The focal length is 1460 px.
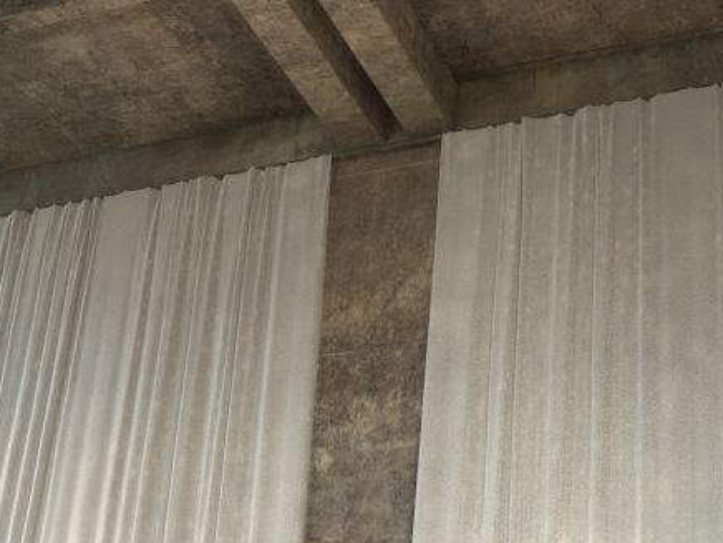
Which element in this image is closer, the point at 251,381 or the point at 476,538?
the point at 476,538

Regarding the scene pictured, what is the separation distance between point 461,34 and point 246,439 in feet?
13.1

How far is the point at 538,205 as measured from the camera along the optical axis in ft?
40.2

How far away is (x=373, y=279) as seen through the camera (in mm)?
12796

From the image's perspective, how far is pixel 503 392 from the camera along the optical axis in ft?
37.5

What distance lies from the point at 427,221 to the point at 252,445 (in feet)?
8.17

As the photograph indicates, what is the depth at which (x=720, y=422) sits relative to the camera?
34.8 feet

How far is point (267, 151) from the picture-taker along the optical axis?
554 inches

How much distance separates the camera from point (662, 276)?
450 inches

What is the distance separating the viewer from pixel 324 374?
12.5 meters

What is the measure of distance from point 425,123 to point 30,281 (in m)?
4.17

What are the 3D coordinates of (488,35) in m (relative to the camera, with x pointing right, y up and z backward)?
(1.12, 2.06, -12.91)

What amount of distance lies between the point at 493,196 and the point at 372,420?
2199 millimetres

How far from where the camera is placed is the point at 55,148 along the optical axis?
15.0m

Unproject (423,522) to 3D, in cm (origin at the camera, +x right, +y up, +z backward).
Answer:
(48, -194, -1121)

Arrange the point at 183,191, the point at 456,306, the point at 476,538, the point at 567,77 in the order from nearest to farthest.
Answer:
the point at 476,538, the point at 456,306, the point at 567,77, the point at 183,191

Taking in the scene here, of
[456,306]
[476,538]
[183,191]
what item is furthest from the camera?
[183,191]

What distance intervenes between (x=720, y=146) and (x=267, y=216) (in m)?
4.14

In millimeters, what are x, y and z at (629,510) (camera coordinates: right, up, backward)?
(1975, -1760, -10580)

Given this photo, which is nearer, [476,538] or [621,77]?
[476,538]

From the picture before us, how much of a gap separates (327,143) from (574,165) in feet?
8.62

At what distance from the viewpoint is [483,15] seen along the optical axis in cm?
1269

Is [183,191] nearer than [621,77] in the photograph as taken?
No
